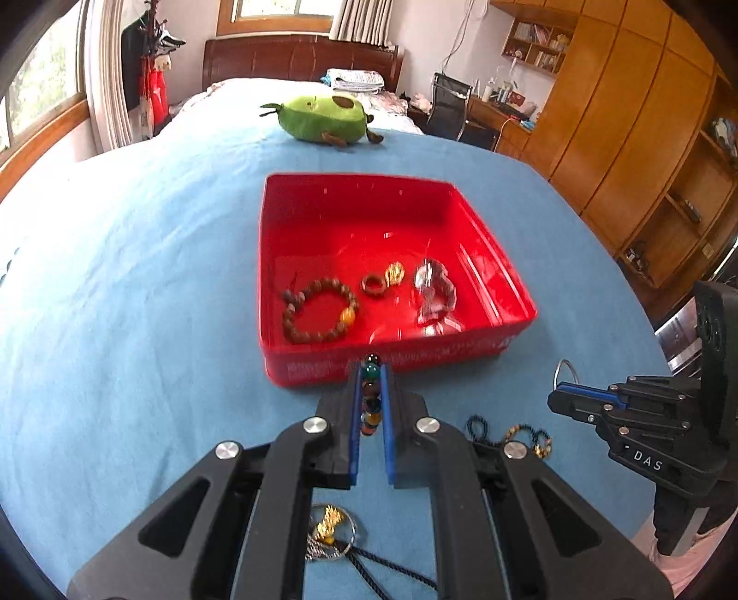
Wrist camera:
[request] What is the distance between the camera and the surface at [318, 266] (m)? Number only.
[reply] 0.311
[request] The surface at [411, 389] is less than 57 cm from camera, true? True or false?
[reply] True
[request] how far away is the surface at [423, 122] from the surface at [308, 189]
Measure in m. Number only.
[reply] 2.393
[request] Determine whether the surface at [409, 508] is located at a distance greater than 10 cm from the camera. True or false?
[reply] True
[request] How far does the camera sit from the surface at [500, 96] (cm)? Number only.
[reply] 220.1
